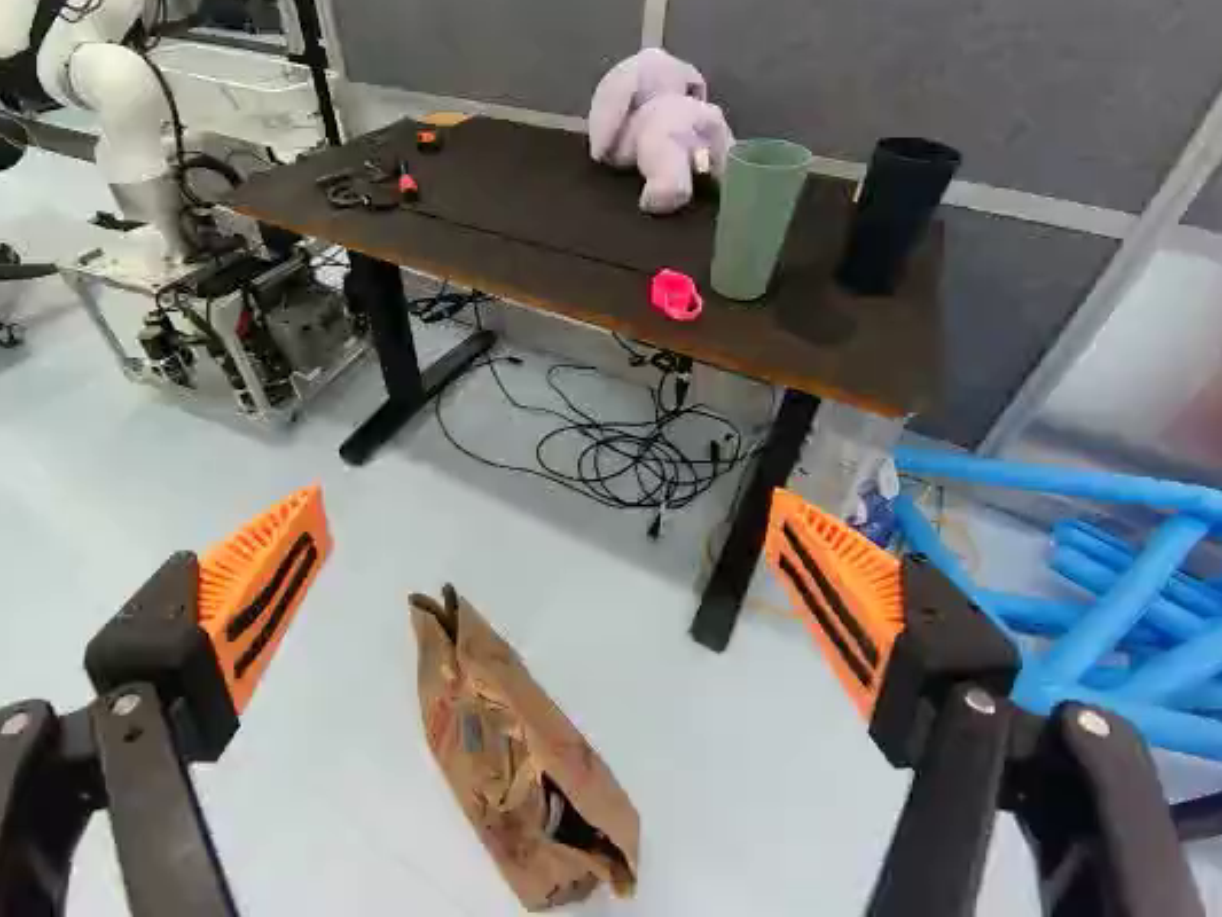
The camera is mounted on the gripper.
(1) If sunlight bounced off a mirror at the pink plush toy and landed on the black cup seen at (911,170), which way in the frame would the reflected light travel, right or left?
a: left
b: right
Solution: b
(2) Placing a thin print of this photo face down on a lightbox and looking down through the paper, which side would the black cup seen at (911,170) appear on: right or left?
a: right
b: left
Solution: b
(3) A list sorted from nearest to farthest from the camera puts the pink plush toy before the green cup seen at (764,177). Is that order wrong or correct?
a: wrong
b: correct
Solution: a
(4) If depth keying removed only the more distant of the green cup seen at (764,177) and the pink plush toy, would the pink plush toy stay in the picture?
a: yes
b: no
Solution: b
